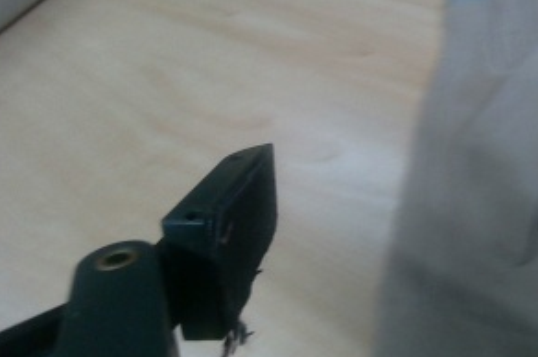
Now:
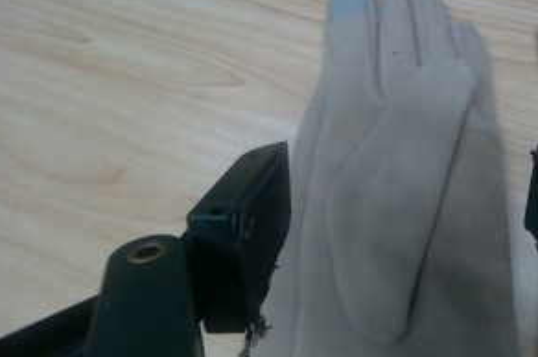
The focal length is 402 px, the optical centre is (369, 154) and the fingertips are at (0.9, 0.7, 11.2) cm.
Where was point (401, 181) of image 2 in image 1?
[524, 138]
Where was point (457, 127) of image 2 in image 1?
out of view
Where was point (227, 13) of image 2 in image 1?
out of view
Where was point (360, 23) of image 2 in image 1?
[478, 7]
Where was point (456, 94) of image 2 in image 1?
out of view
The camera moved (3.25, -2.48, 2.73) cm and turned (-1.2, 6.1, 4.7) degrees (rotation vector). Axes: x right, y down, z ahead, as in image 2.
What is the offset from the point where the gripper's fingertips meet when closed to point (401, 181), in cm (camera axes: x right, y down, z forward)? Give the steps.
Same point in image 1: (524, 138)
Lens distortion: small
Corrected for the turn = (524, 138) rotated by (1.2, -6.1, -4.7) degrees = (475, 120)
Parallax in x = 475 - 401 = 74 px
Pixels from centre = 475 - 369 = 106 px
Depth = (focal length * move right - pixels from centre * move ahead) / parallax = (402 * 3.25 - 106 * 2.73) / 74 = (1306.5 - 289.38) / 74 = 1017.12 / 74 = 13.7 cm
Right of the camera = (x - centre x) * depth / focal length = (401 - 369) * 13.7 / 402 = 1.1 cm
Down from the camera = (y - centre y) * depth / focal length = (181 - 154) * 13.7 / 402 = 0.9 cm
Offset = (right, down, depth) - fingertips = (1.1, 0.9, 13.7) - (0.9, 0.7, 11.2) = (0.2, 0.2, 2.5) cm
Is that point where the fingertips would close? no
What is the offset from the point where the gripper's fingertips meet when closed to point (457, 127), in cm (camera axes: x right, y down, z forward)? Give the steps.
Same point in image 1: out of view, so can't triangulate
Depth by eye ≈ 15.6 cm
Right of the camera = (x - centre x) * depth / focal length = (457 - 369) * 15.6 / 402 = 3.4 cm
Down from the camera = (y - centre y) * depth / focal length = (127 - 154) * 15.6 / 402 = -1.0 cm
Offset = (right, down, depth) - fingertips = (3.4, -1.0, 15.6) - (0.9, 0.7, 11.2) = (2.5, -1.7, 4.4) cm
Is that point where the fingertips would close? no
